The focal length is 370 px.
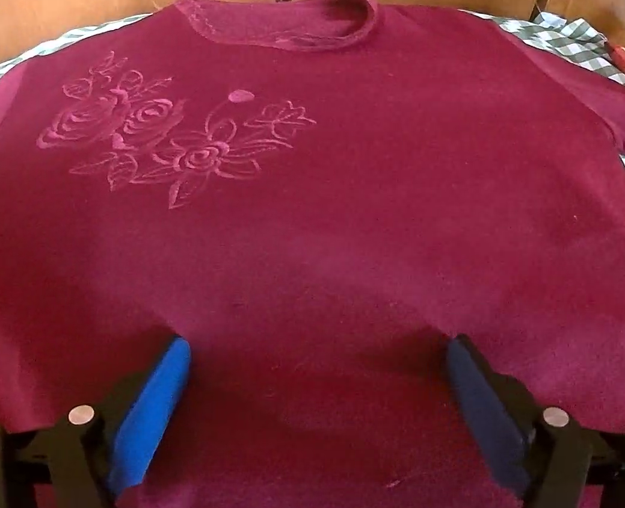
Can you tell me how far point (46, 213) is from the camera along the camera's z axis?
12.2 cm

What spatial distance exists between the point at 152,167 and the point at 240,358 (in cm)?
8.6

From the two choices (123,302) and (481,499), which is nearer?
(481,499)

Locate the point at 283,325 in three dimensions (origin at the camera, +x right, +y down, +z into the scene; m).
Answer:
(-0.009, 0.022, 0.112)

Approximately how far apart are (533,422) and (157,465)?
3.88 inches

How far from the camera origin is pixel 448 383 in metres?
0.108

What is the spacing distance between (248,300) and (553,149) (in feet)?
0.608

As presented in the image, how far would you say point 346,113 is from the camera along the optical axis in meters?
0.170

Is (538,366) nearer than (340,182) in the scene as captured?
Yes

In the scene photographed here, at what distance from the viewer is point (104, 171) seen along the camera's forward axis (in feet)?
0.447

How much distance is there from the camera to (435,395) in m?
0.105

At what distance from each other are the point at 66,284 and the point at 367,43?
22.2 centimetres

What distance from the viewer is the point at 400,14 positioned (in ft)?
0.835

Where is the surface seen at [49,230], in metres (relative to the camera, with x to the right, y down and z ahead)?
(-0.102, -0.009, 0.119)

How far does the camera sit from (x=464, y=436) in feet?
0.320

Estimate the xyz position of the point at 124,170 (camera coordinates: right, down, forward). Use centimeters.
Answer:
(-7.7, -3.4, 13.8)

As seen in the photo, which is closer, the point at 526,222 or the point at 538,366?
the point at 538,366

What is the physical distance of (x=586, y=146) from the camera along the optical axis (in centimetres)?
18.5

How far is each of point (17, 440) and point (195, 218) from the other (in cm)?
9.5

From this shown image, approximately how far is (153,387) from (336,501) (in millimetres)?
58

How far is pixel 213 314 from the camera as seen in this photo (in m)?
0.111

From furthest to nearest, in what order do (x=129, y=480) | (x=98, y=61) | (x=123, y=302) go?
1. (x=98, y=61)
2. (x=123, y=302)
3. (x=129, y=480)

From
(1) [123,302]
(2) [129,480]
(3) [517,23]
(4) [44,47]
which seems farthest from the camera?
(3) [517,23]
